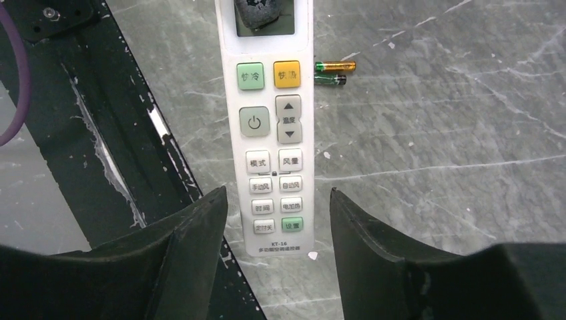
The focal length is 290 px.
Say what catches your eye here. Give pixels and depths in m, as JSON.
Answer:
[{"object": "white remote control", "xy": [270, 133], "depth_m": 0.121}]

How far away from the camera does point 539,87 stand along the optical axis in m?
0.335

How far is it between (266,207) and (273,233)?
0.016 m

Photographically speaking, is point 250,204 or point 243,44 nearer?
point 243,44

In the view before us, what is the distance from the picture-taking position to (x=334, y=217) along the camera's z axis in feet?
0.422

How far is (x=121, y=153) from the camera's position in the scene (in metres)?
0.289

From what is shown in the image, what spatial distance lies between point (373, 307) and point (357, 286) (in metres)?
0.016

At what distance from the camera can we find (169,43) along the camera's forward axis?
298 mm

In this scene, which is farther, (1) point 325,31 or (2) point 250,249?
(1) point 325,31

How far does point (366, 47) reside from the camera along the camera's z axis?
316 millimetres

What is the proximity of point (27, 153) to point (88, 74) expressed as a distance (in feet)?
0.315

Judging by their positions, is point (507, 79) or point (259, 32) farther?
point (507, 79)

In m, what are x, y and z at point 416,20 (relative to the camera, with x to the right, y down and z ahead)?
(0.145, -0.156, 0.323)

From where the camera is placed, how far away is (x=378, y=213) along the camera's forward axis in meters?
0.312

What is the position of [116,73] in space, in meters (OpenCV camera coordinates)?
(-0.174, -0.087, 0.291)

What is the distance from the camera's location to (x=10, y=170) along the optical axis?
27.7 cm

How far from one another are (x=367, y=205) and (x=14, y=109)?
14.40 inches

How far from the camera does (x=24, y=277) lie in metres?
0.039
